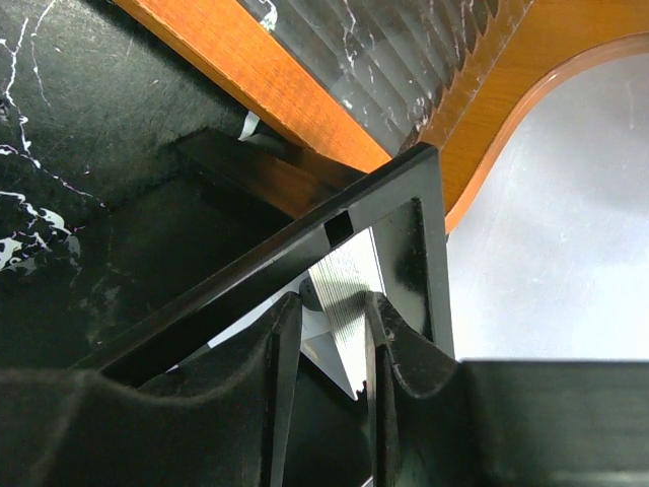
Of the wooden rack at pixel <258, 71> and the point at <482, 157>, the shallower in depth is the wooden rack at pixel <258, 71>.
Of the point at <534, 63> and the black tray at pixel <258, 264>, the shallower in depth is the black tray at pixel <258, 264>.
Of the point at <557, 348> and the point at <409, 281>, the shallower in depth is the point at <409, 281>.
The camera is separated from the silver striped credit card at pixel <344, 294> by 132 millimetres.
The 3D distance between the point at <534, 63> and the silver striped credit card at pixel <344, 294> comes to 145 millimetres.
